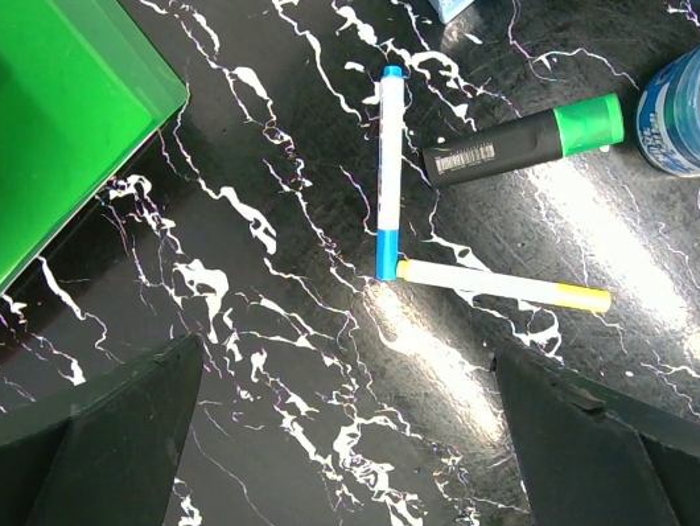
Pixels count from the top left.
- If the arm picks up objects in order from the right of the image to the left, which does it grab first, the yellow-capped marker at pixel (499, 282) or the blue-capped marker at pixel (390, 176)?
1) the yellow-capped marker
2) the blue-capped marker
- 1)
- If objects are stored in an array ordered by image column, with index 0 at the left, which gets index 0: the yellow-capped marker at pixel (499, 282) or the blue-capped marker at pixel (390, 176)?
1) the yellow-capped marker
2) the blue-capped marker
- 2)
